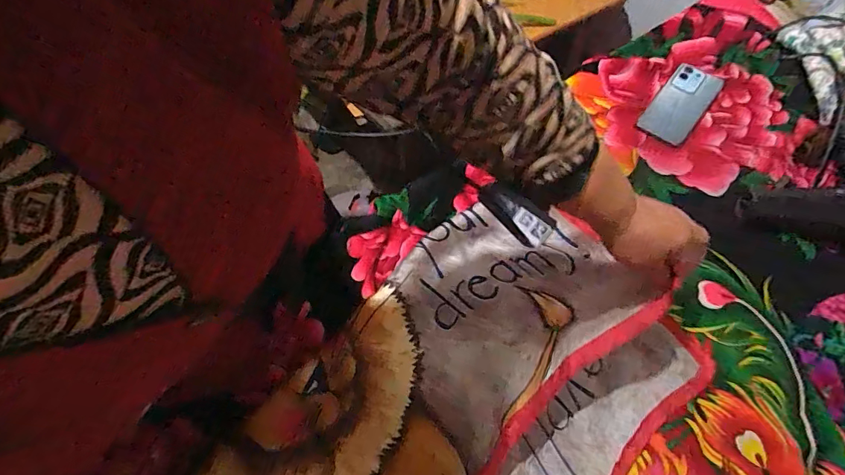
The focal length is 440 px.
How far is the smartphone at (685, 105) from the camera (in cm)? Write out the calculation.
Edges: (704, 71), (655, 138)
Real size across the view ≈ 13.5 cm
Apparent size = √((704 - 655)² + (138 - 71)²) = 83 px
Distance = focal length · real size / apparent size = 440 · 13.5 / 83 = 71.6 cm
